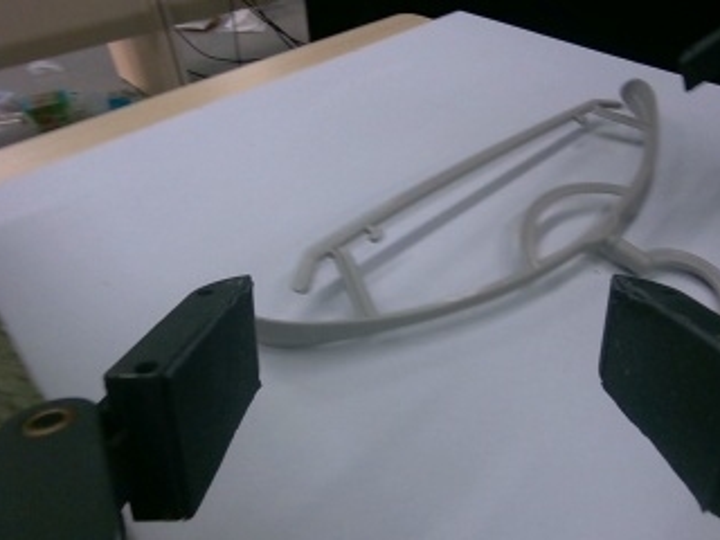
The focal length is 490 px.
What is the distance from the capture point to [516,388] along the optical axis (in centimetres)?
24.3

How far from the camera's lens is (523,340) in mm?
264

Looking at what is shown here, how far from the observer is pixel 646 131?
0.40m

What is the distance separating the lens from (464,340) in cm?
26.5

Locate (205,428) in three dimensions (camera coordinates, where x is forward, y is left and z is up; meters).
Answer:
(0.078, 0.024, -0.025)

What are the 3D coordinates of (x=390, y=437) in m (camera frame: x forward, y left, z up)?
(0.225, -0.014, -0.078)

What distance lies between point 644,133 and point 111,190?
17.07 inches

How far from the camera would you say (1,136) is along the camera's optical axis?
1.72m

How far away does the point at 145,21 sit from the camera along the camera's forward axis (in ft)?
4.96

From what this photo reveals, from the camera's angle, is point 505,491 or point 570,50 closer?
point 505,491

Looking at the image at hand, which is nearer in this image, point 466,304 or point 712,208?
point 466,304

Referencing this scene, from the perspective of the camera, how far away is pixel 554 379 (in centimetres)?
24.6

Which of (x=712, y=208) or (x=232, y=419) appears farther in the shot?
(x=712, y=208)

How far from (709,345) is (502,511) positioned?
158mm

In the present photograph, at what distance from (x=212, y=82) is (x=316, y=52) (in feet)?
0.44

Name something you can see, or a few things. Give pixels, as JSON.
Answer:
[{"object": "hanger", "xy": [455, 304]}]

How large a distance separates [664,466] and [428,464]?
10.8cm

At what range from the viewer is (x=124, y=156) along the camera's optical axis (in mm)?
408
